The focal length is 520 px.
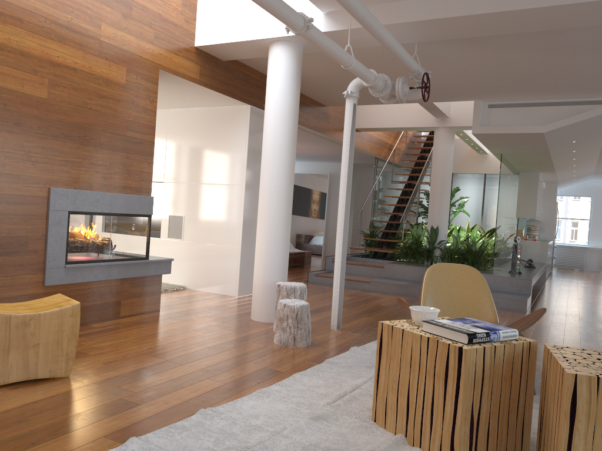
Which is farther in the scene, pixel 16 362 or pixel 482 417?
pixel 16 362

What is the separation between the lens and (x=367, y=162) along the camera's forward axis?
1220 centimetres

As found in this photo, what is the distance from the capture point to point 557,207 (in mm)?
13275

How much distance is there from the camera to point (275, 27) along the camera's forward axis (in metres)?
4.76

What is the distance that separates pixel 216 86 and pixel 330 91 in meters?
1.97

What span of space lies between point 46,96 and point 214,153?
270cm

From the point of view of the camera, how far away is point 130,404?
8.68 feet

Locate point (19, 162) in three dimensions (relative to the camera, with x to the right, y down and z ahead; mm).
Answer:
(-1974, -443, 3658)

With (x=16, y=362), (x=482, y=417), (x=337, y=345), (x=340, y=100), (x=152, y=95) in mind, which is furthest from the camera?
(x=340, y=100)

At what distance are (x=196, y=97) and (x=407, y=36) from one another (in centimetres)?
252

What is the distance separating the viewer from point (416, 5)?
163 inches

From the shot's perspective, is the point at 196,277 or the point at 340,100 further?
the point at 340,100

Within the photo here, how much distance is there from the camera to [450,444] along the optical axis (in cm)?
219

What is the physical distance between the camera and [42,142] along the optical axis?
150 inches

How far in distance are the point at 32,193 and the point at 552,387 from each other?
11.5ft

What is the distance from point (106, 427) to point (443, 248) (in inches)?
267

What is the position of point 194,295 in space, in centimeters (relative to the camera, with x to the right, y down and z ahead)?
(-124, 82, 607)

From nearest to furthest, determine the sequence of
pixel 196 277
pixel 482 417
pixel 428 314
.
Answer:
pixel 482 417, pixel 428 314, pixel 196 277

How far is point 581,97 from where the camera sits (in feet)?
21.1

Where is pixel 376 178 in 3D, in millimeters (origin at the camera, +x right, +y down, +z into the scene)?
(1515, -938, 10458)

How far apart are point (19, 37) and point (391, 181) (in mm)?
8008

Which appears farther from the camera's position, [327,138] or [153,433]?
[327,138]

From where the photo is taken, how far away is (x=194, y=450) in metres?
2.19
